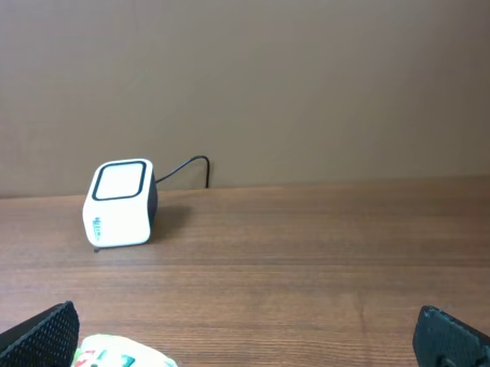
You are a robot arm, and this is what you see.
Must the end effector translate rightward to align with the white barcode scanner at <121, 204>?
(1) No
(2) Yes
1
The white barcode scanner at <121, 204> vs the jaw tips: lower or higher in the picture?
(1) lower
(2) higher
2
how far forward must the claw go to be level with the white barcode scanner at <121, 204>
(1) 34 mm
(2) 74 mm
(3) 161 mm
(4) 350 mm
4
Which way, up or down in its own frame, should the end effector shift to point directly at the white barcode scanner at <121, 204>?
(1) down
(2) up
1
